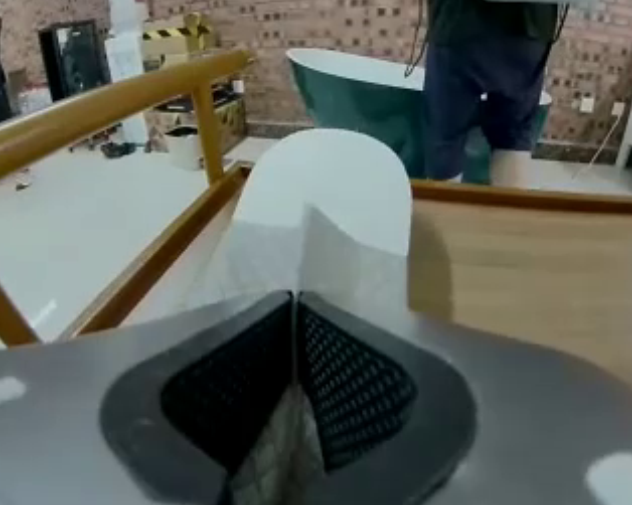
**what depth is the spot at pixel (534, 314) at
Give it in cm.**
From the lens, the spot at pixel (534, 314) is about 19.4cm away.

**Given the spot at pixel (552, 206) and the spot at pixel (488, 61), return the one farther from the camera.**
Ranking the spot at pixel (552, 206) and the spot at pixel (488, 61) by depth, the farther comes out as the spot at pixel (488, 61).

**Calculate the distance from the spot at pixel (164, 81) to the spot at pixel (534, 314). Give it in cm.**
The vector from the spot at pixel (164, 81) to the spot at pixel (534, 314) has a length of 31.9cm.

